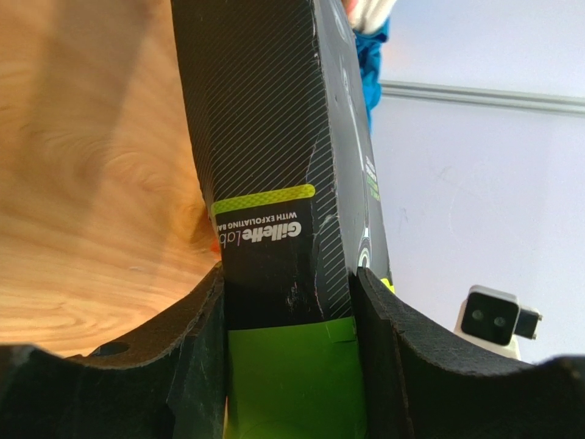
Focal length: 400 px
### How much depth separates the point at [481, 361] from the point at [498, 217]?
80cm

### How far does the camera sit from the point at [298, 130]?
12cm

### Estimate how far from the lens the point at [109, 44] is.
22cm

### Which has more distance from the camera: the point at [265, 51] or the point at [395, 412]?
the point at [265, 51]

